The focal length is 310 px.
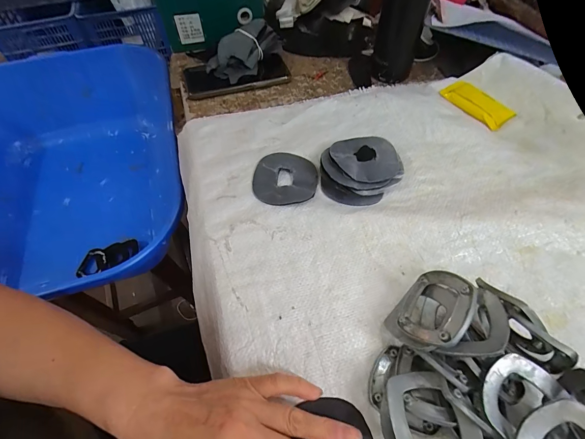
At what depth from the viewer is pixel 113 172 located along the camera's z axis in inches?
29.19

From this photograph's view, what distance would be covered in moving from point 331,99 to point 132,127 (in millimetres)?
563

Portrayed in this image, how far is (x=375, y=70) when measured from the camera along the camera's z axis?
502mm

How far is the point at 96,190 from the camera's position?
69.7 centimetres

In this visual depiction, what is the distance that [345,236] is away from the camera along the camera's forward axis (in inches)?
13.27

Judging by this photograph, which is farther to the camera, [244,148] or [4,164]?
[4,164]

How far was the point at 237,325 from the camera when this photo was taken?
28.5 centimetres

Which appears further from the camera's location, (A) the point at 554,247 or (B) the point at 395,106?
(B) the point at 395,106

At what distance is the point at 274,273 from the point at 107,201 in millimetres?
546

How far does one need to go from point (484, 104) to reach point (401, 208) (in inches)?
9.19

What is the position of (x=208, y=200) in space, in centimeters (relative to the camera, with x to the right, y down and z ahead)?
(-9.9, -2.2, 36.4)

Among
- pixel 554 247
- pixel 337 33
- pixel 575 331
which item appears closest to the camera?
pixel 575 331

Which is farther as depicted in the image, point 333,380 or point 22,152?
point 22,152

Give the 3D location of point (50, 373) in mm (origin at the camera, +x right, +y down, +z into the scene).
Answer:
(-180, 114, 230)

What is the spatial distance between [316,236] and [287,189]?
6.9cm

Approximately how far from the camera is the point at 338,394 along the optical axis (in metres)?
0.254

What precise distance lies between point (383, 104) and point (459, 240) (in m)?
0.237

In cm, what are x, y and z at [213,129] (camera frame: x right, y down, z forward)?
(-11.0, -12.6, 43.0)

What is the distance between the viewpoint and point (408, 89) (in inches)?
19.06

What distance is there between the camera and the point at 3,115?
702 mm

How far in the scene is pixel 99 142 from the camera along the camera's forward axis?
78.0cm

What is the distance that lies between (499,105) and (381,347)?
1.281ft

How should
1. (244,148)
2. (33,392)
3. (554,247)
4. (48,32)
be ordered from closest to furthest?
1. (33,392)
2. (554,247)
3. (244,148)
4. (48,32)
